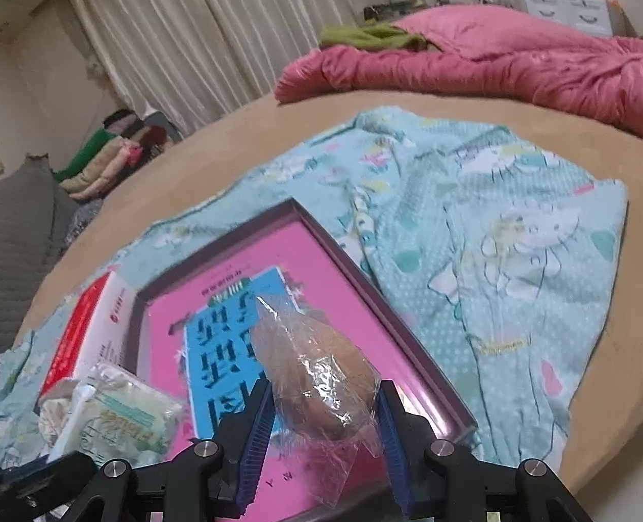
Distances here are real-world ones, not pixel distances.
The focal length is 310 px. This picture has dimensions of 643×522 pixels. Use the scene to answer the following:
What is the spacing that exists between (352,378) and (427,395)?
0.082 m

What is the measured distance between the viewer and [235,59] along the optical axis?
229.8 centimetres

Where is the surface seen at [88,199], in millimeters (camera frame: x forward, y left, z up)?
(1536, 1426, 438)

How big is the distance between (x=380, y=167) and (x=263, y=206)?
17.3cm

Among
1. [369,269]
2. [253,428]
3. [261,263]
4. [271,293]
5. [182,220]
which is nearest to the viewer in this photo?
[253,428]

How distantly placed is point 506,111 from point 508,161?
0.221 m

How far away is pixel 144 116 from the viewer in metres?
2.202

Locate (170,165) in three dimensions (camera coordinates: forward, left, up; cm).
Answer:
(109.9, 58.4, 38.9)

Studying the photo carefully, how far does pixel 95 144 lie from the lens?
1479 millimetres

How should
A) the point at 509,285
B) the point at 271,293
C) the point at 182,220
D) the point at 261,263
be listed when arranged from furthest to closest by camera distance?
the point at 182,220
the point at 261,263
the point at 271,293
the point at 509,285

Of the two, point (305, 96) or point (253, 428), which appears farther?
point (305, 96)

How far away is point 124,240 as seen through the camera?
64.6 cm

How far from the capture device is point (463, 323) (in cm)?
19.0

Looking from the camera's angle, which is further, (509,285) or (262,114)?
(262,114)

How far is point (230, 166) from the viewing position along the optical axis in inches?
27.08

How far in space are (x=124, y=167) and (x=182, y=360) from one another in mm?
1841

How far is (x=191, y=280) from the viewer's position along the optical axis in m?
0.350

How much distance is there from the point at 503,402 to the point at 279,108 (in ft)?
3.778

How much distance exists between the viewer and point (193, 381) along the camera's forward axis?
237mm

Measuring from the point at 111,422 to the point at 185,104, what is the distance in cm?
287.2

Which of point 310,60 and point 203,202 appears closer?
point 203,202

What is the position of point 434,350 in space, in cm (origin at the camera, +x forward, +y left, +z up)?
(18.7, -7.2, -5.6)

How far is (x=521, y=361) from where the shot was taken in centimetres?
15.2
